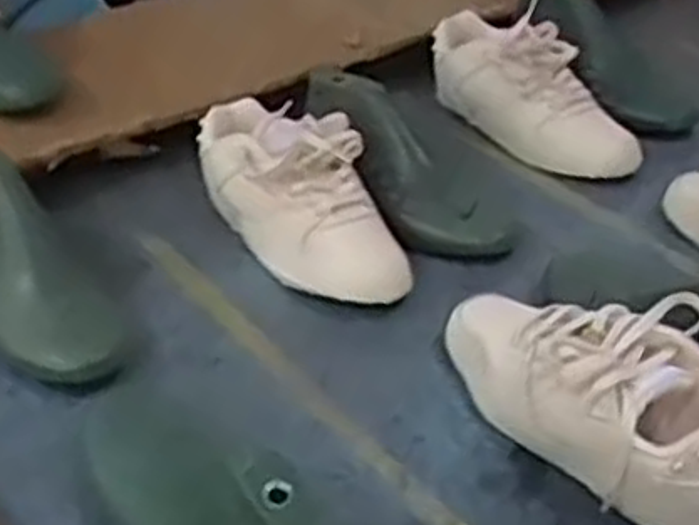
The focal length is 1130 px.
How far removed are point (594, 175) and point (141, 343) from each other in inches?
19.33

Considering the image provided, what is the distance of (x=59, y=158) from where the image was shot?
1045 mm

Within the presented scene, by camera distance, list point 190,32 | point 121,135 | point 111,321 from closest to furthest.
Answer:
point 111,321 < point 121,135 < point 190,32

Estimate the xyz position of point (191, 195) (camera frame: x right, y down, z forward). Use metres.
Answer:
(-0.140, -0.060, 1.026)

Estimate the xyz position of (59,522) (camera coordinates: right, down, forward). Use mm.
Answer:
(-176, 159, 714)

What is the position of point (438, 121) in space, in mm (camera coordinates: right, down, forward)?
(95, -152, 1211)

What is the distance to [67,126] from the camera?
1.085 m

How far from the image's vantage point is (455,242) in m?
0.944

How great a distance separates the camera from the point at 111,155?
1081 millimetres

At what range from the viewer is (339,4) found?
1335 mm

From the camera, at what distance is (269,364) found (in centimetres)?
84.8

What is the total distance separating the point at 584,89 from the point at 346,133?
0.291m

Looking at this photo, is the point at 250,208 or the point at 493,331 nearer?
the point at 493,331

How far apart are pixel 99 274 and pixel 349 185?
0.209 meters

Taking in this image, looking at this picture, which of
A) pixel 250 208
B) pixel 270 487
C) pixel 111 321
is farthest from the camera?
pixel 250 208

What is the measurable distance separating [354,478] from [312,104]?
44.3cm

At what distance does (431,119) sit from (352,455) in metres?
0.537

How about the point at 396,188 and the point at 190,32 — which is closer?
the point at 396,188

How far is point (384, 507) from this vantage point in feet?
2.363

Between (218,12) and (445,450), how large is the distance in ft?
2.280

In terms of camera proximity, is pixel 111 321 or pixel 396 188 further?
pixel 396 188

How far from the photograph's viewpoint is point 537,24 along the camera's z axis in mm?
1154

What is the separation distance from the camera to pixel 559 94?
1087mm
